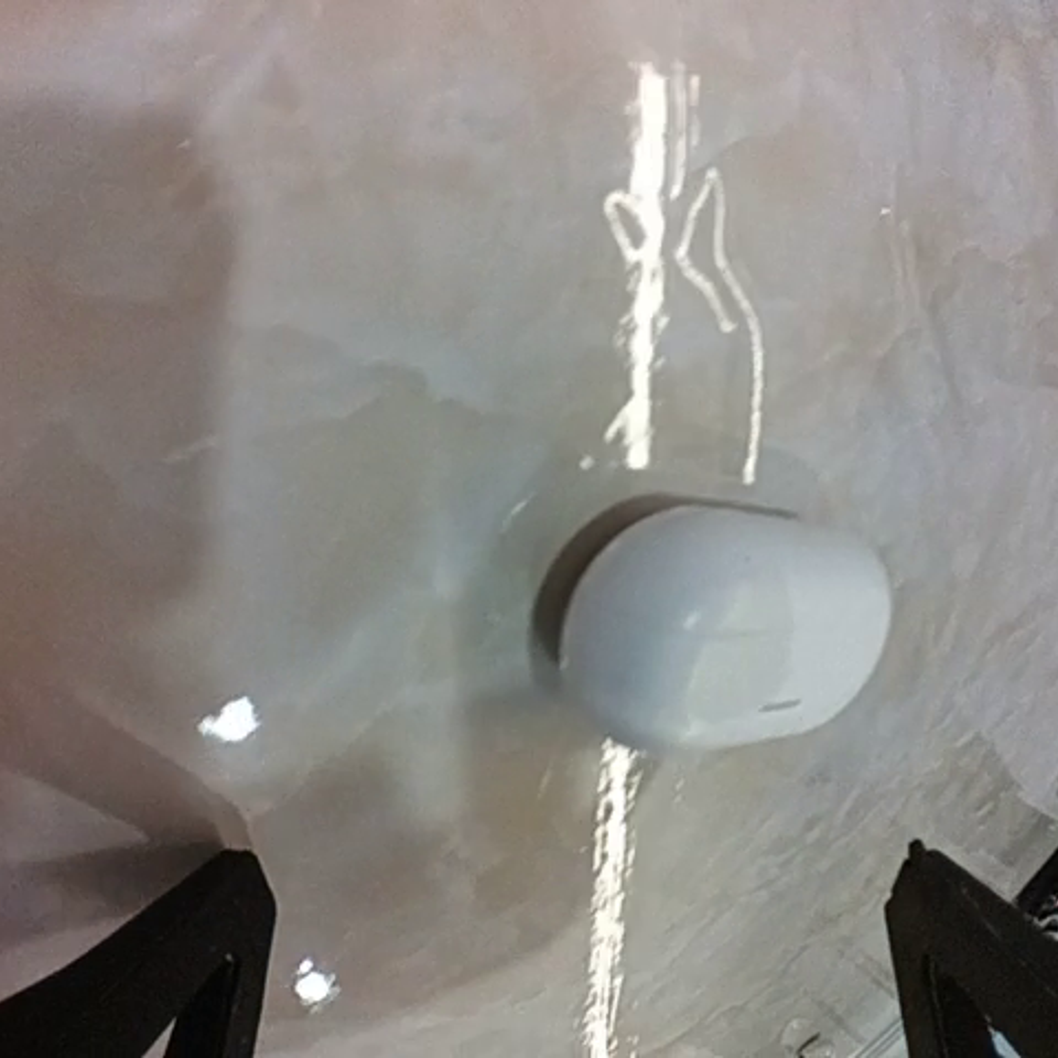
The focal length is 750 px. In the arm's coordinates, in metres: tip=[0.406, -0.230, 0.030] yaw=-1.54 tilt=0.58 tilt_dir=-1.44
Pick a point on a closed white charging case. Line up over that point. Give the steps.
Closed white charging case: pixel (726, 629)
Going straight down, the gripper lands at: (476, 784)
Error right in the image ≈ 0.029 m
Error up in the image ≈ 0.031 m
Image right, in the arm's axes = (cos(yaw), sin(yaw)) = (cos(-1.54), sin(-1.54)) = (0.031, -1.000)
Image up, in the arm's axes = (-sin(yaw), cos(yaw)) = (1.000, 0.031)
Move = error right × image right + error up × image up = 0.029 × (0.031, -1.000) + 0.031 × (1.000, 0.031) = (0.032, -0.028) m
New position = tip + move = (0.406, -0.230) + (0.032, -0.028) = (0.438, -0.258) m
Distance to move = √(0.032² + (-0.028)²) = 0.043 m
Already lined up (within 0.02 m)? 0.043 ≥ 0.02, so no
